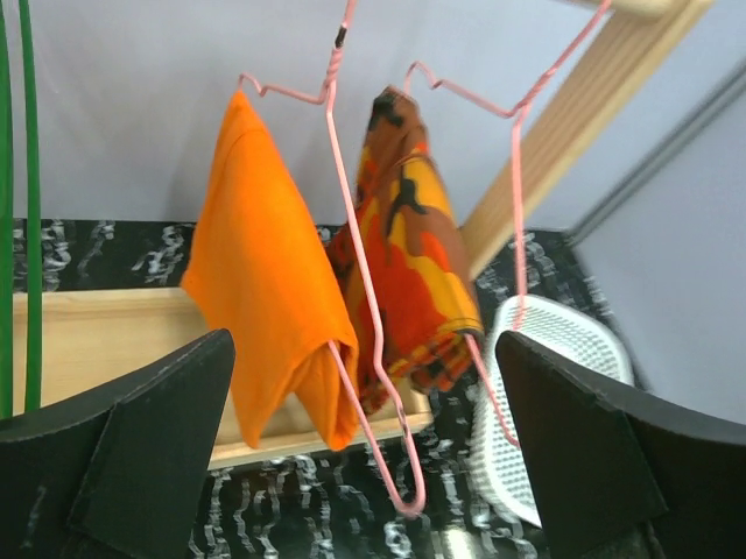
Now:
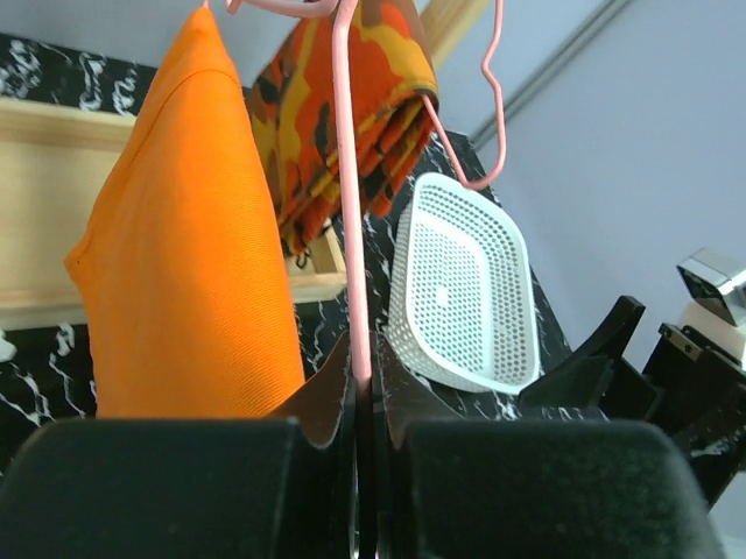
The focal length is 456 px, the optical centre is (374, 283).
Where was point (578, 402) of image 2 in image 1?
out of view
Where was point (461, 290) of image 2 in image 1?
hidden
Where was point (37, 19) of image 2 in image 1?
[183, 209]
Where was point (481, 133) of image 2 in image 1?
[583, 225]
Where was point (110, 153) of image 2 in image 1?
hidden
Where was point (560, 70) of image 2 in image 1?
[663, 164]
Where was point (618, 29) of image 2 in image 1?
[727, 123]
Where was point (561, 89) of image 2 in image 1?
[665, 184]
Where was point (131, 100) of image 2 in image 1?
hidden
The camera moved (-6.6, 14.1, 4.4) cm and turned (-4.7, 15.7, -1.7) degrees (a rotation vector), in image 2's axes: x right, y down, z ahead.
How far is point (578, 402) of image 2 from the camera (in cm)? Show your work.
Same point in image 1: out of view, so can't triangulate
Estimated depth ≈ 37.6 cm
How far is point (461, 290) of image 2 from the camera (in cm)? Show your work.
Same point in image 1: hidden, so can't triangulate
Estimated depth ≈ 78.0 cm
